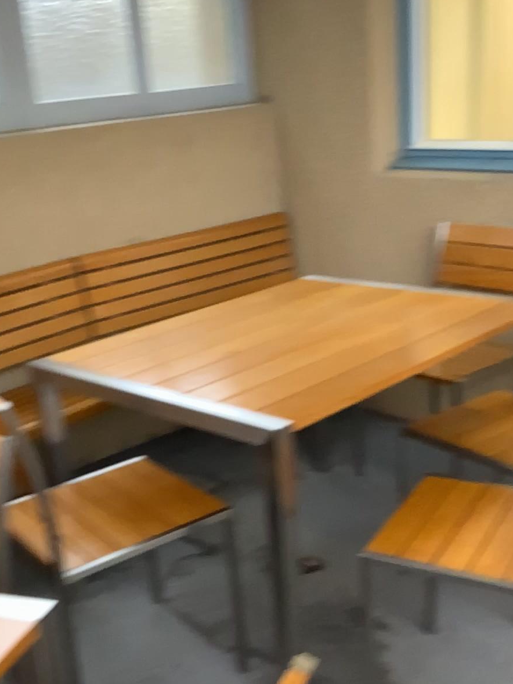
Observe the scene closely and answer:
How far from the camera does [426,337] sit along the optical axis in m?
2.51

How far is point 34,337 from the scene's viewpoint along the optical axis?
11.0ft

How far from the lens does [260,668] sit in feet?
7.71

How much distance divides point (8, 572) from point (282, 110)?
2.42 meters

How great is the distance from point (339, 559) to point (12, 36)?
2.16 metres

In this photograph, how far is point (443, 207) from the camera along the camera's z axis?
3484mm

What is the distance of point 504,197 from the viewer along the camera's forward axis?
3299 mm

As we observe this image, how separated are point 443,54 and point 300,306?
6.12ft

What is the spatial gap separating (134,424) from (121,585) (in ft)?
3.51

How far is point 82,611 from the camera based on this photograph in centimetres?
260

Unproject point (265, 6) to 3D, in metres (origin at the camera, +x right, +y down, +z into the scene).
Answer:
(0.03, -1.36, 3.90)

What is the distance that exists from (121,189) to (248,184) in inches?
26.0

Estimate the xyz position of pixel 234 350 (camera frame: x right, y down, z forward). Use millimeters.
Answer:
(-57, 23, 2456)

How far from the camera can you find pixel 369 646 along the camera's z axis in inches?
93.9

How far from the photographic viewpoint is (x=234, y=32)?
13.3 ft

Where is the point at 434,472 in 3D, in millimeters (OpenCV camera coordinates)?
(465, 340, 2421)

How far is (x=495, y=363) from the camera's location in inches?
112

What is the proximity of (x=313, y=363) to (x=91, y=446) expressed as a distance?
1.54m
